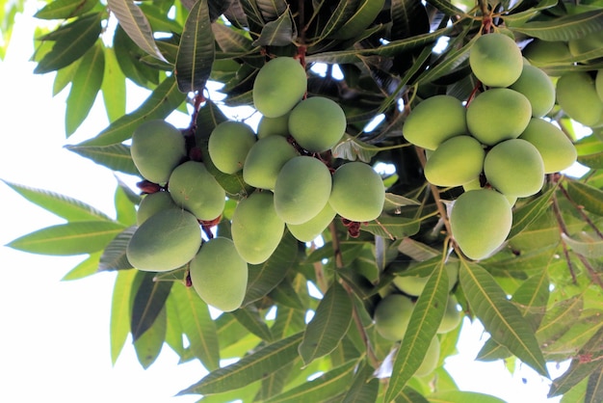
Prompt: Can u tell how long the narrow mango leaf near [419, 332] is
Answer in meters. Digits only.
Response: 0.19

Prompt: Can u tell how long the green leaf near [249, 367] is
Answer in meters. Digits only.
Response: 0.20

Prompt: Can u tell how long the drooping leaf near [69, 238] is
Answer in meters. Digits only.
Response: 0.20

